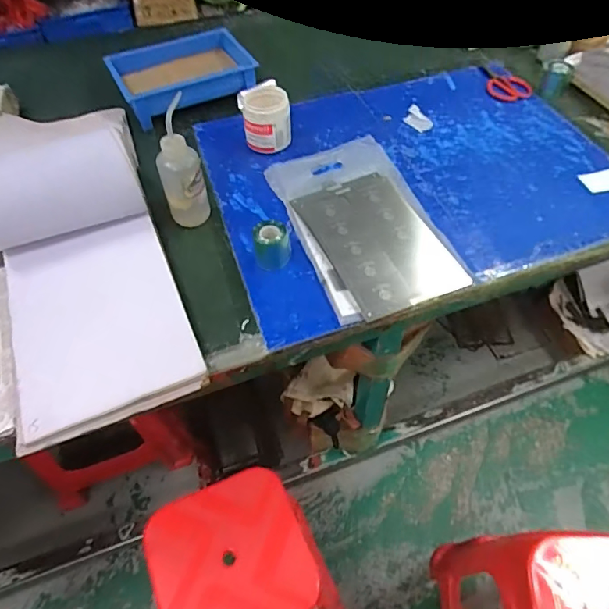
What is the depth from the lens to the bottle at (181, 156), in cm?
86.1
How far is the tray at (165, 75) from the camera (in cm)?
119.2
